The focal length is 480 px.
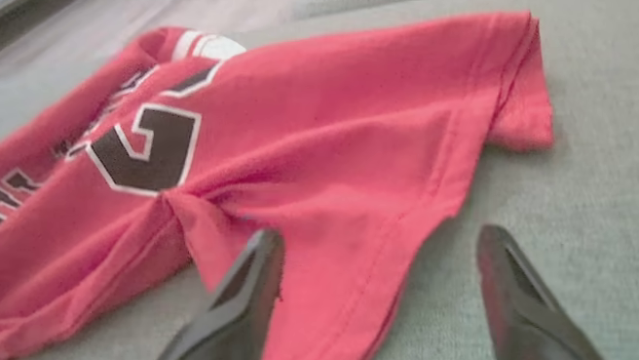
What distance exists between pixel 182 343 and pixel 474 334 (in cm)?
10.7

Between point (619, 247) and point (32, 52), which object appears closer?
point (619, 247)

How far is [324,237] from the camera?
0.183 m

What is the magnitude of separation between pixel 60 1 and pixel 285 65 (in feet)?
9.696

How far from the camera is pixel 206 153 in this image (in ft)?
0.776

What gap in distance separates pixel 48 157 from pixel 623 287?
29.0 cm

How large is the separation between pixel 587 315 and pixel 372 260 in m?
0.073

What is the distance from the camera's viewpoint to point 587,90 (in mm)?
222

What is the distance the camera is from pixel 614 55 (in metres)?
0.241

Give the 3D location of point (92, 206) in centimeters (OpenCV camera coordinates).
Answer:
(-10.2, 1.2, 22.8)

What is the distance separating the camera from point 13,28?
8.297 ft

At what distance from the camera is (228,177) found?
0.686ft

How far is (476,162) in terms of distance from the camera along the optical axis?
184mm

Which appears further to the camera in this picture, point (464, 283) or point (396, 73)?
point (396, 73)

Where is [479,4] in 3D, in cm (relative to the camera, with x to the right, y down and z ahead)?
(11.6, -12.7, 34.1)

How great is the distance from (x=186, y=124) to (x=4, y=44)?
256.0cm

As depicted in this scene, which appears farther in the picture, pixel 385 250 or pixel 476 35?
pixel 476 35

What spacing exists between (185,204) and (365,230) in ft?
0.238

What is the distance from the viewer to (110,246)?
0.704ft

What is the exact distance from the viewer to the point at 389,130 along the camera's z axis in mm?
196

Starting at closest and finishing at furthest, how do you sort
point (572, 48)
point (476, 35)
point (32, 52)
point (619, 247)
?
point (619, 247) → point (476, 35) → point (572, 48) → point (32, 52)

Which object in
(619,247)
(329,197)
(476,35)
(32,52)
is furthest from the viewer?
(32,52)

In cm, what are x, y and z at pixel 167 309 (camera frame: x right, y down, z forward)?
(-6.1, 5.3, 19.9)
